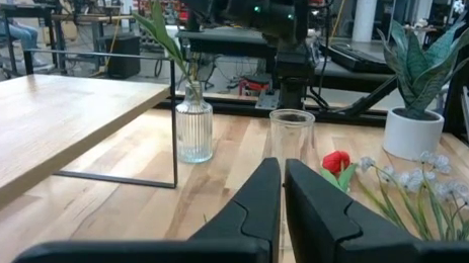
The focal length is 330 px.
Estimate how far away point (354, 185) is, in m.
0.487
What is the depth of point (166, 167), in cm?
50.6
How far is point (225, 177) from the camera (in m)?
0.490
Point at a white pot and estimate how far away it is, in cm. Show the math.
Location: (413, 136)
Endpoints: (409, 159), (415, 119)
Size in pixels = √((415 − 409)² + (159 − 119)²) = 40 px
True size ≈ 7.4 cm
Distance = focal length × true size / size in pixels = 330 × 7.4 / 40 = 61.0 cm
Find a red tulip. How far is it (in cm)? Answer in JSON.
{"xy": [336, 161], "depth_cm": 51.7}
